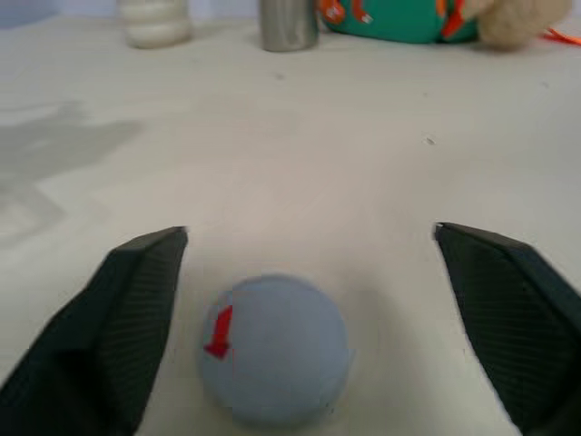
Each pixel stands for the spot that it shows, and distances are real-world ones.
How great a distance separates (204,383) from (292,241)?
8.2 cm

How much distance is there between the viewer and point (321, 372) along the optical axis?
0.12 meters

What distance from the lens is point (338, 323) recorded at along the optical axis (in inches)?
5.15

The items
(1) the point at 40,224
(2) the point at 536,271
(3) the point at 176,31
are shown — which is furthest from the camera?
(3) the point at 176,31

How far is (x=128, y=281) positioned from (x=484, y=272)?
0.07m

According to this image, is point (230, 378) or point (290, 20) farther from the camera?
point (290, 20)

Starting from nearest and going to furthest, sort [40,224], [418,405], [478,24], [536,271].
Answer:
1. [536,271]
2. [418,405]
3. [40,224]
4. [478,24]

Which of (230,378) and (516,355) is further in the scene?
(230,378)

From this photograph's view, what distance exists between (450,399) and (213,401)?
0.248 ft

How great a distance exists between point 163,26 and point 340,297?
0.51 m

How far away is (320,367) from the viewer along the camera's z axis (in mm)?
118

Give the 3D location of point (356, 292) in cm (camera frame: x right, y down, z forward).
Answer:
(2.9, 3.2, 14.9)

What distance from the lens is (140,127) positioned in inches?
12.26

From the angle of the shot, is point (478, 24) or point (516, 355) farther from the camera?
point (478, 24)

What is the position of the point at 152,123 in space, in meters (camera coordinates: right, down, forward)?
(-0.115, -0.080, 0.315)

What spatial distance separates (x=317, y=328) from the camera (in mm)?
129

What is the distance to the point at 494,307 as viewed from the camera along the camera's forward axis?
0.07 meters

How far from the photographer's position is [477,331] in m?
0.08

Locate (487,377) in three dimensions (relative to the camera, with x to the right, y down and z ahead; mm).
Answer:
(44, 35, 78)

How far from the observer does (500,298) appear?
0.07m

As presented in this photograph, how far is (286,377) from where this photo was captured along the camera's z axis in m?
0.11
